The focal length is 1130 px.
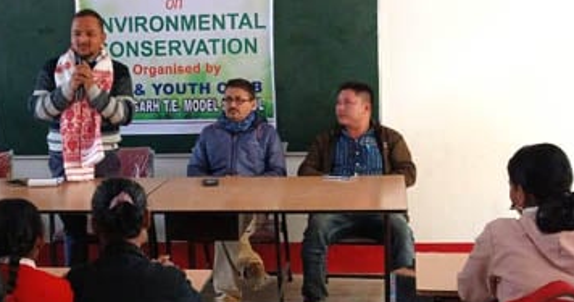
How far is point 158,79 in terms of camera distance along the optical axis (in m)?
6.59

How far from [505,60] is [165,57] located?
1931mm

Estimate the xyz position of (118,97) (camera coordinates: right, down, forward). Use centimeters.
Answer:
(-85, -27, 566)

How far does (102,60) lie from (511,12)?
228cm

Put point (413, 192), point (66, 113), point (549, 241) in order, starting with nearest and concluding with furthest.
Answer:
point (549, 241) < point (66, 113) < point (413, 192)

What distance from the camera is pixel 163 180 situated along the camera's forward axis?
5887 mm

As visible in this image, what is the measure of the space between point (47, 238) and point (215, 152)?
1.13 m

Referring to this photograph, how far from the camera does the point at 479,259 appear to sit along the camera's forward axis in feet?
10.5

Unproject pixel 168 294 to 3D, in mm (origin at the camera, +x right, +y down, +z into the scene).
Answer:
(-314, 379, 2954)

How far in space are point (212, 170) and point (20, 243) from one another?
10.5ft

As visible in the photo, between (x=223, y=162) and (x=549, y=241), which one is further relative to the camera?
(x=223, y=162)

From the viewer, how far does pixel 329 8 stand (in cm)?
642

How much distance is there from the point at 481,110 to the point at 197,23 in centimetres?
168

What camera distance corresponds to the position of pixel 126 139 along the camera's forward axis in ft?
21.9

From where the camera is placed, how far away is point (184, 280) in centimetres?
305

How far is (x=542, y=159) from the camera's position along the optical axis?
3279 millimetres

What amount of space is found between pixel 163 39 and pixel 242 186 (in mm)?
1367

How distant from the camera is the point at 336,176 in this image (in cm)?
582

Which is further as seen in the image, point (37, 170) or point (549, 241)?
point (37, 170)

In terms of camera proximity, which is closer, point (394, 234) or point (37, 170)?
point (394, 234)

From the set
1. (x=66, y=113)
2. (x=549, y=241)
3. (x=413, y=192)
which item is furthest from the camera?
(x=413, y=192)

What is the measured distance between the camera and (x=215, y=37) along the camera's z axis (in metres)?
6.52

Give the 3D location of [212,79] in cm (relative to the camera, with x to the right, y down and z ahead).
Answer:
(-44, -41, 656)
